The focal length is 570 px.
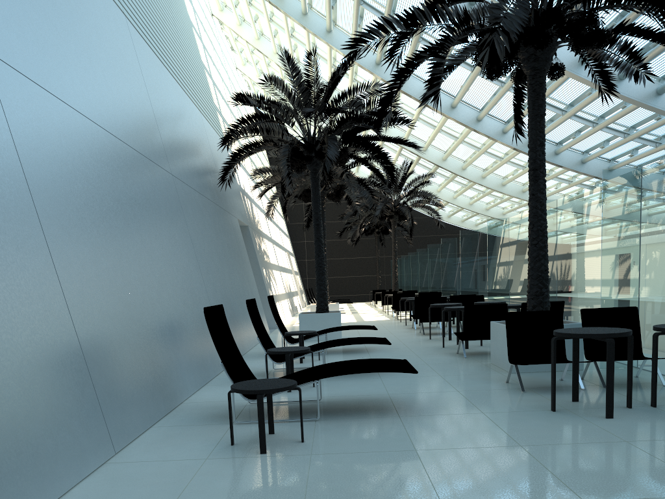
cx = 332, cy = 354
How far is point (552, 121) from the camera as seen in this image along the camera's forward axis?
57.6 feet

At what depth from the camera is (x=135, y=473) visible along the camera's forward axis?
4177 mm

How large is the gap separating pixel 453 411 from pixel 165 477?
2920 millimetres

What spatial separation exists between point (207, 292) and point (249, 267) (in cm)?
593

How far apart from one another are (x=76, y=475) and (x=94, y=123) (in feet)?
13.7

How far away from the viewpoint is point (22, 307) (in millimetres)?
3882

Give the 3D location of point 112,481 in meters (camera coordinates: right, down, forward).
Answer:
(-1.56, 0.90, 4.01)

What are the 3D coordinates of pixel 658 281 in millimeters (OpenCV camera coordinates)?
(4102, -920, 7117)

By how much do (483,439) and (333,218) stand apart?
34.5 m

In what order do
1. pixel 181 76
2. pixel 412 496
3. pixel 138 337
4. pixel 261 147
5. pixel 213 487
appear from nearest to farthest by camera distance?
pixel 412 496
pixel 213 487
pixel 138 337
pixel 181 76
pixel 261 147

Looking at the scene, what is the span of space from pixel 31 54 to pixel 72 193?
50.6 inches

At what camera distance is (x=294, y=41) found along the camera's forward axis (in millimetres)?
21683

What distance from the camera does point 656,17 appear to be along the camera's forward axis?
6487mm

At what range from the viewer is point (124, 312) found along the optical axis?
5669 mm

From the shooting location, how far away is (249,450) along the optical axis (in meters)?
4.63

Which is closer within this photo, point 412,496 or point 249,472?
point 412,496

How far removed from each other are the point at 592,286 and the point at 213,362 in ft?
19.9

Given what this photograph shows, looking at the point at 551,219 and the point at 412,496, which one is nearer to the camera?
the point at 412,496

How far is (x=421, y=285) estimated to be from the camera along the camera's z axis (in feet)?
80.3

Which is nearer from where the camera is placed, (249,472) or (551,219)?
(249,472)

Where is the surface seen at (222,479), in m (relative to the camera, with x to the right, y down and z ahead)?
(-0.77, 0.87, 3.96)

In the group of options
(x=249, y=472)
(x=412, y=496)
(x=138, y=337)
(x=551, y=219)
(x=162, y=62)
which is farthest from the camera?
(x=162, y=62)

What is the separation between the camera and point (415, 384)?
7202mm
